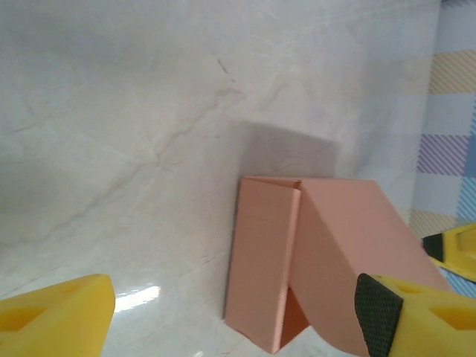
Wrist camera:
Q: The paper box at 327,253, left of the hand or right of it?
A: right
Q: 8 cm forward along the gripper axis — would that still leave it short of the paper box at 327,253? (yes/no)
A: no
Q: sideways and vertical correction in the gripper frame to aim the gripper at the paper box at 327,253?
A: 4.9 cm to the right / 3.1 cm down
